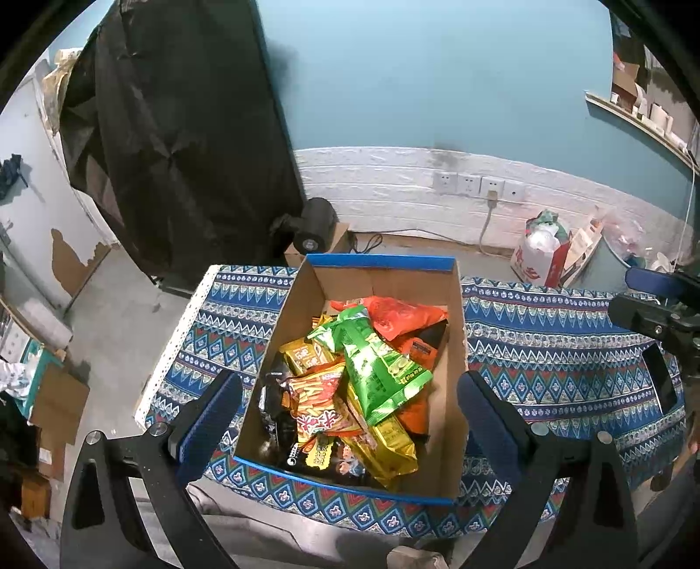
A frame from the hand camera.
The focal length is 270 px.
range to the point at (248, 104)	0.590 metres
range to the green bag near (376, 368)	0.260 metres
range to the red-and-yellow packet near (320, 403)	0.248 metres
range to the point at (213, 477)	0.295 metres
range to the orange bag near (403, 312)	0.325 metres
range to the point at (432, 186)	0.870 metres
